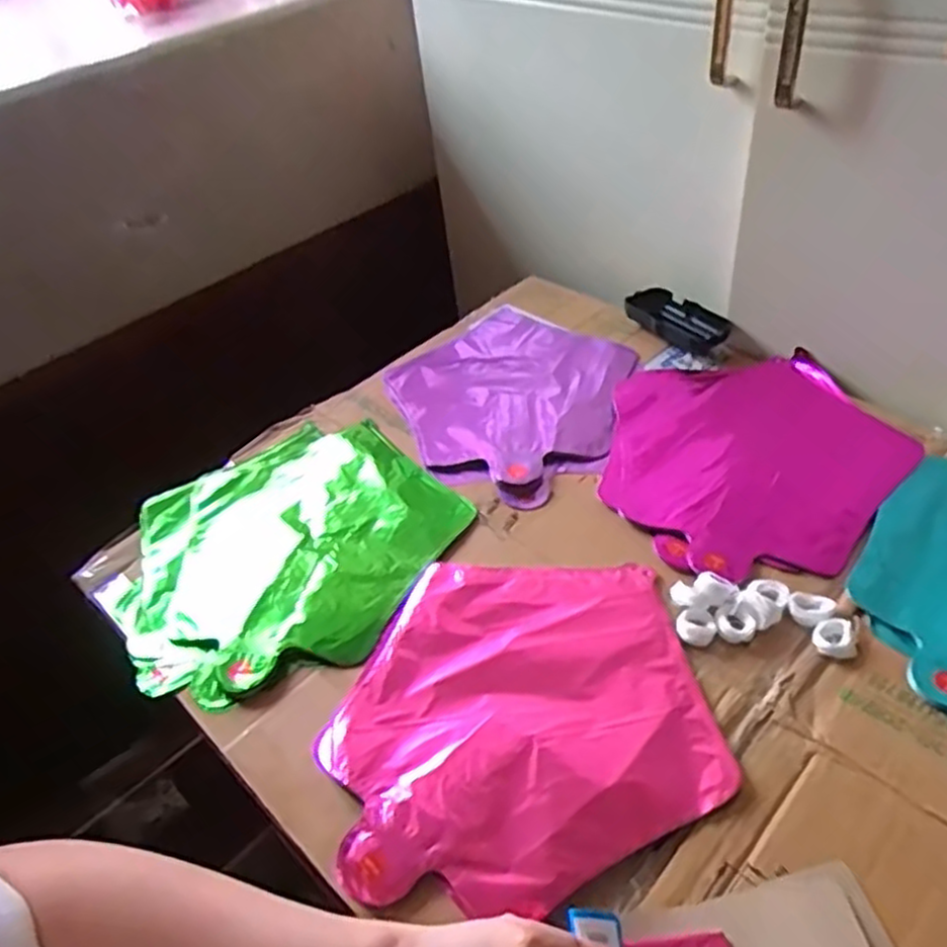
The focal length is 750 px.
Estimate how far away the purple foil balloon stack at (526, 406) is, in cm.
69.6
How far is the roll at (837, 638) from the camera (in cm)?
47.6
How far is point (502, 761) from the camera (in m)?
0.462
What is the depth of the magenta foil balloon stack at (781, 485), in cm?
61.2
